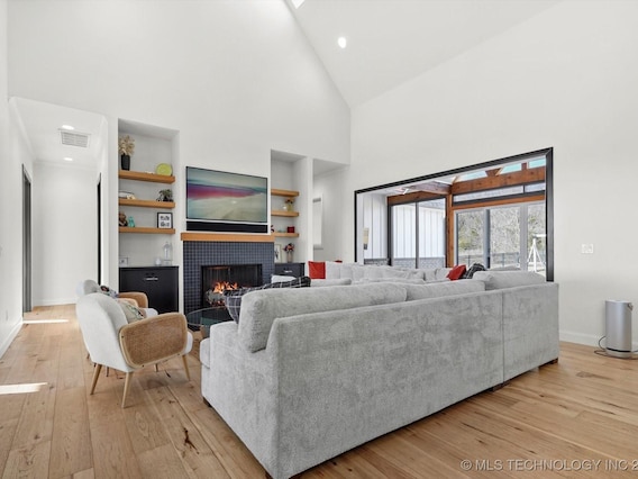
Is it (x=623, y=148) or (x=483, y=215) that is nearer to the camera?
(x=623, y=148)

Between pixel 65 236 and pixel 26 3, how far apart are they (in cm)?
394

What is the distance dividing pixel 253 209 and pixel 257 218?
0.54ft

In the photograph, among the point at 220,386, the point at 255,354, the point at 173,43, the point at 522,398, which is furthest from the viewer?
the point at 173,43

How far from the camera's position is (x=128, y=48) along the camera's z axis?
461cm

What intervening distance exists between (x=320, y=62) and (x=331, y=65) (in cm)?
24

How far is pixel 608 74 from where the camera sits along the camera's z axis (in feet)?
12.9

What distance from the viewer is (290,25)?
242 inches

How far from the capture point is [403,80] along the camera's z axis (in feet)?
19.8

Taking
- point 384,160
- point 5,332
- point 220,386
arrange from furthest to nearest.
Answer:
point 384,160, point 5,332, point 220,386

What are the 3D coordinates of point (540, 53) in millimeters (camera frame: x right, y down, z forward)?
(2681, -2253, 4428)

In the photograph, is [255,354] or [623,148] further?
[623,148]

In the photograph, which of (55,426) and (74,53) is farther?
(74,53)

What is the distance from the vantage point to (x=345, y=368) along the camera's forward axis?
68.4 inches

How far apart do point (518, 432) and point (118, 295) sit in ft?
12.3

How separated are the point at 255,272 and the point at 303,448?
431 cm

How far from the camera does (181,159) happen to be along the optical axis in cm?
505

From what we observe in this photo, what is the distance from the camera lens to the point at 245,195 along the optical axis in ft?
18.5

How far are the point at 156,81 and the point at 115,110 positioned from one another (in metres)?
0.74

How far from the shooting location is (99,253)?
6.35 m

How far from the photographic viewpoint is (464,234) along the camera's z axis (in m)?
7.90

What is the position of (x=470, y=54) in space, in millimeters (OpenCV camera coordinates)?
(2129, -2613, 5130)

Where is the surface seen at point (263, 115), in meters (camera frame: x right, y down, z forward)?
(-0.93, -2.07, 5.92)
